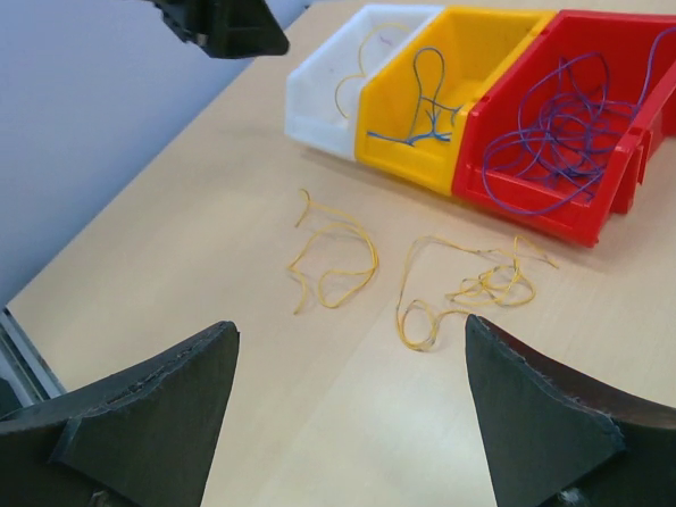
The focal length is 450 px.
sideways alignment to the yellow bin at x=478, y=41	12.0 centimeters right
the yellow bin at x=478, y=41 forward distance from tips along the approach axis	38.1 centimeters
